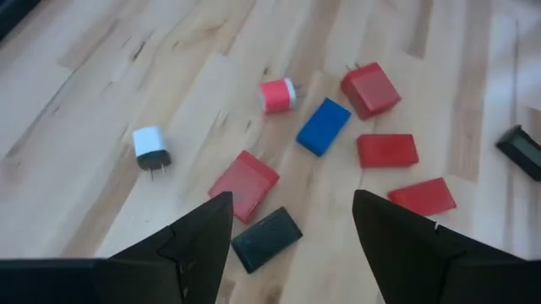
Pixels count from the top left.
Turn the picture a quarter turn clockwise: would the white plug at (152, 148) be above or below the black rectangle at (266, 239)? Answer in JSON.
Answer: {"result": "above"}
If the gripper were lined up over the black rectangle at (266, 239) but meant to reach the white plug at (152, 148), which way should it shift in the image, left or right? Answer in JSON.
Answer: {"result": "left"}
